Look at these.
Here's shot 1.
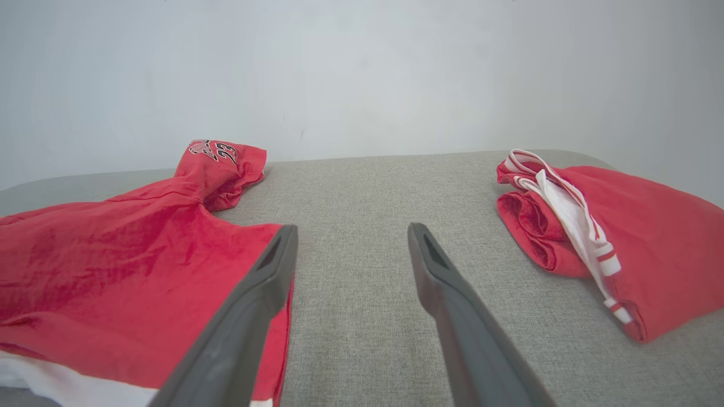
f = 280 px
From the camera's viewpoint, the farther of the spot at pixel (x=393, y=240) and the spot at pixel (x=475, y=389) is the spot at pixel (x=393, y=240).
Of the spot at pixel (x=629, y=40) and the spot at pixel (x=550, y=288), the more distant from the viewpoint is the spot at pixel (x=629, y=40).
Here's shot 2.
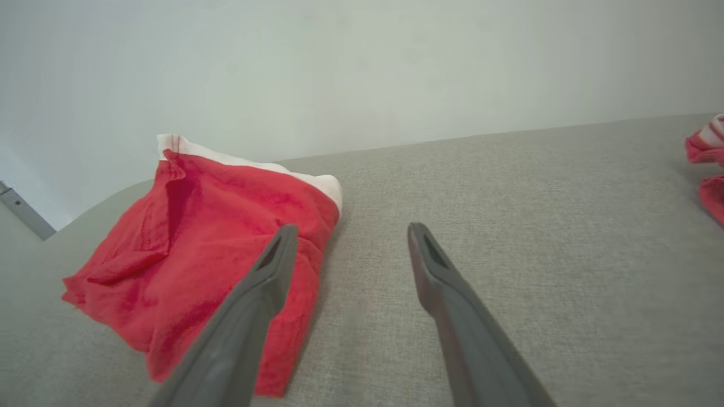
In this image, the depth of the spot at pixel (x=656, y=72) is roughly 0.393 m.
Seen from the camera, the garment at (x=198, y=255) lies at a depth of 0.170 m.
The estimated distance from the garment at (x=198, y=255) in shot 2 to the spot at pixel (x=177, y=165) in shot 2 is 0.091 m.
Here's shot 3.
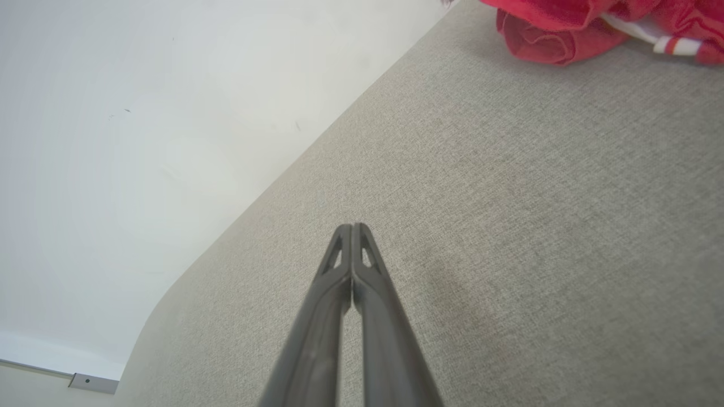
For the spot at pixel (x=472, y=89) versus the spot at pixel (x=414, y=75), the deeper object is the spot at pixel (x=414, y=75).
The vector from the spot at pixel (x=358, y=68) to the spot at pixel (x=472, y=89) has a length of 0.367 m.
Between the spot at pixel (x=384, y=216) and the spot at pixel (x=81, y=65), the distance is 0.623 m.
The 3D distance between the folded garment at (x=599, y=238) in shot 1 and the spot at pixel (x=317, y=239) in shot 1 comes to 0.219 m.
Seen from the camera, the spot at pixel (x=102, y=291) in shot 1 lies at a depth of 0.205 m.
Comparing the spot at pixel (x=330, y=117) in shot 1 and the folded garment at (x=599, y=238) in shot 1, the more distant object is the spot at pixel (x=330, y=117) in shot 1.
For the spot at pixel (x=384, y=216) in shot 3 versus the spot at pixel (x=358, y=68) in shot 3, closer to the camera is the spot at pixel (x=384, y=216) in shot 3.
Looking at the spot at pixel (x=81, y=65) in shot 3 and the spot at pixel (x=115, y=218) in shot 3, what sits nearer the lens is the spot at pixel (x=81, y=65) in shot 3.
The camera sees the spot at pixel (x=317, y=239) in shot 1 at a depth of 0.252 m.
